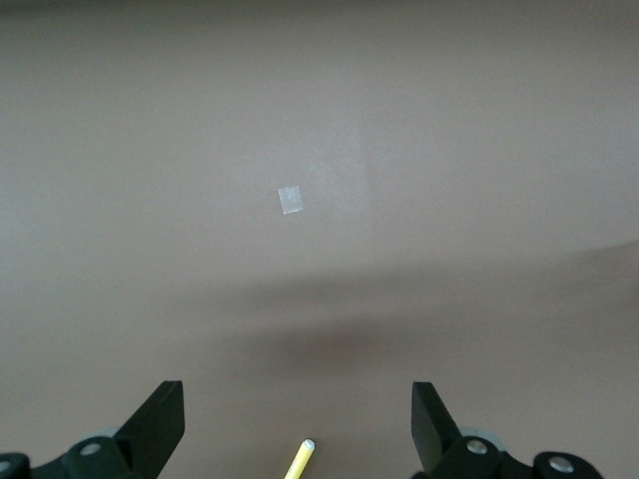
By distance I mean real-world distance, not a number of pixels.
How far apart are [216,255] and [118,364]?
0.595 feet

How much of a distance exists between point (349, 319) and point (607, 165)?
35.1 centimetres

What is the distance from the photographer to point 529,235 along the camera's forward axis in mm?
453

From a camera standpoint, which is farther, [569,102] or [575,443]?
[575,443]

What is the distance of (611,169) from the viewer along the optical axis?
44.7cm

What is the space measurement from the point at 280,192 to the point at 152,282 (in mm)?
188

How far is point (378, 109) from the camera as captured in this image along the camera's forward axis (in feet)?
1.458

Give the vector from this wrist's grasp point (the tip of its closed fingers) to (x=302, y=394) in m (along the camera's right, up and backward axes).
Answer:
(-0.015, -0.121, -0.305)

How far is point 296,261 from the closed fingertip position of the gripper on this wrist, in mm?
297

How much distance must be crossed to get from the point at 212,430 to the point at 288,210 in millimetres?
287

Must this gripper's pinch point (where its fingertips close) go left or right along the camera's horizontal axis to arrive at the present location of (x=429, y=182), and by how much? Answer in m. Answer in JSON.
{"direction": "right", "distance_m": 0.135}

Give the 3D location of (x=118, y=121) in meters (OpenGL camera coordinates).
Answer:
(-0.238, 0.143, -0.447)

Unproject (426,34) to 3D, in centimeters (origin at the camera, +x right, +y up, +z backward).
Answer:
(11.9, 23.9, -43.8)

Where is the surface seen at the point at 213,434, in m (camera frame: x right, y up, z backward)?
(-0.135, -0.235, -0.474)

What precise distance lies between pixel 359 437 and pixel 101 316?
347 mm

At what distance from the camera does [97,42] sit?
1.445ft

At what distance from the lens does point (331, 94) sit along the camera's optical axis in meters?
0.444

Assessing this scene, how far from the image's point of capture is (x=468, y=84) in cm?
44.1

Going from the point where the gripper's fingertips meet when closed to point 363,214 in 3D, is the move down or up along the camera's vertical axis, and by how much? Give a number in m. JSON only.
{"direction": "up", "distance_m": 0.097}

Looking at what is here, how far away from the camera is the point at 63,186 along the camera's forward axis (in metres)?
0.452

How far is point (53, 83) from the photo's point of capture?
444mm

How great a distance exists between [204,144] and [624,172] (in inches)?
19.31

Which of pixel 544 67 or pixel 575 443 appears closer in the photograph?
pixel 544 67

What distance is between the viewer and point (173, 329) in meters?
0.465
